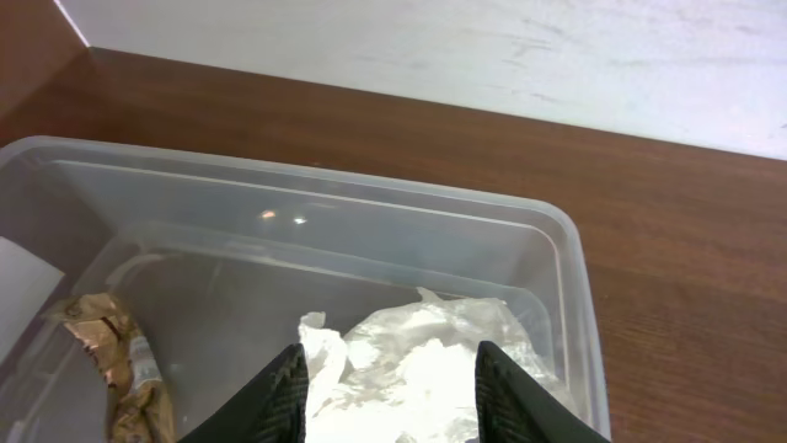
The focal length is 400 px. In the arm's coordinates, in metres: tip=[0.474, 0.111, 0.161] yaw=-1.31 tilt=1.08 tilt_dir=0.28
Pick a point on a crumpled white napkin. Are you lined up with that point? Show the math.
Crumpled white napkin: at (423, 357)
Spot straight below the gripper: below the picture
Gap right in the picture ≈ 0.013 m
Gap up in the picture ≈ 0.032 m
Picture right, in the arm's axes = (cos(yaw), sin(yaw)) = (cos(-1.31), sin(-1.31)) = (0.258, -0.966)
Picture up, in the arm's axes = (-sin(yaw), cos(yaw)) = (0.966, 0.258)
Move = gap right × picture right + gap up × picture up = 0.013 × (0.258, -0.966) + 0.032 × (0.966, 0.258) = (0.034, -0.004) m
New position = tip + move = (0.474, 0.111) + (0.034, -0.004) = (0.508, 0.107) m
Distance to move = √(0.034² + (-0.004)²) = 0.034 m
Lined up (within 0.02 m)? 0.034 ≥ 0.02, so no
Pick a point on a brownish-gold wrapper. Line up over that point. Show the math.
Brownish-gold wrapper: at (117, 357)
Spot straight below the gripper: below the picture
Gap right in the picture ≈ -0.174 m
Gap up in the picture ≈ 0.044 m
Picture right, in the arm's axes = (cos(yaw), sin(yaw)) = (cos(-1.31), sin(-1.31)) = (0.258, -0.966)
Picture up, in the arm's axes = (-sin(yaw), cos(yaw)) = (0.966, 0.258)
Move = gap right × picture right + gap up × picture up = -0.174 × (0.258, -0.966) + 0.044 × (0.966, 0.258) = (-0.002, 0.179) m
New position = tip + move = (0.474, 0.111) + (-0.002, 0.179) = (0.472, 0.290) m
Distance to move = √((-0.002)² + 0.179²) = 0.179 m
Lined up to begin with (within 0.02 m)? 0.179 ≥ 0.02, so no
